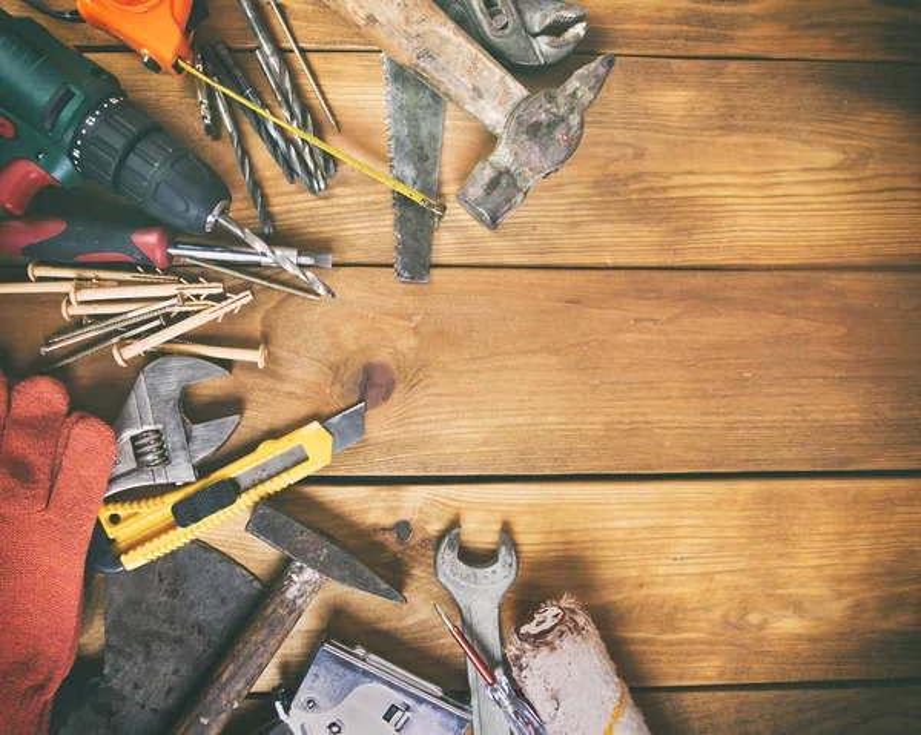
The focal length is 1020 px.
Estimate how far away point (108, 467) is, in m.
0.54
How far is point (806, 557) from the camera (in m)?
0.61
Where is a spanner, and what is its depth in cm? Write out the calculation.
Location: (165, 427)
Edges: (135, 487), (198, 358)
Size in pixels = √((198 - 135)² + (487 - 358)²) = 144 px
True size ≈ 7.8 cm
Depth = focal length · true size / size in pixels = 1020 · 7.8 / 144 = 55.2 cm
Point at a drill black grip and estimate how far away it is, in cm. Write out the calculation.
Location: (151, 168)
Edges: (88, 121), (214, 214)
Size in pixels = √((214 - 88)² + (214 - 121)²) = 157 px
True size ≈ 8.0 cm
Depth = focal length · true size / size in pixels = 1020 · 8.0 / 157 = 52.0 cm
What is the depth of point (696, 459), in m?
0.60
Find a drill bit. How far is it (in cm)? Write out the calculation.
Location: (244, 163)
Edges: (217, 92), (270, 235)
Size in pixels = √((270 - 217)² + (235 - 92)²) = 153 px
True size ≈ 8.4 cm
Depth = focal length · true size / size in pixels = 1020 · 8.4 / 153 = 56.0 cm
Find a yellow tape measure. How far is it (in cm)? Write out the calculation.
Location: (326, 148)
Edges: (178, 62), (442, 212)
Size in pixels = √((442 - 178)² + (212 - 62)²) = 304 px
True size ≈ 16.8 cm
Depth = focal length · true size / size in pixels = 1020 · 16.8 / 304 = 56.4 cm
